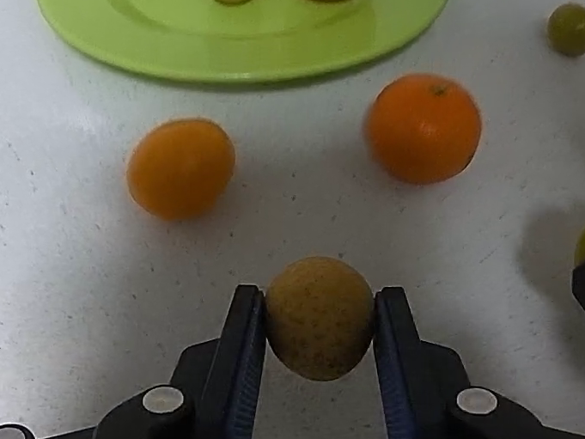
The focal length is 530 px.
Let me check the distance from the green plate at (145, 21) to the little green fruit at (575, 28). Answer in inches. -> 8.3 inches.
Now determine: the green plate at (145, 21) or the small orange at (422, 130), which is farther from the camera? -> The green plate.
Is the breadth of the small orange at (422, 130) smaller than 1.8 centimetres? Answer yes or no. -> No.
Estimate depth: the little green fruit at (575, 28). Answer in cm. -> 23.8 centimetres.
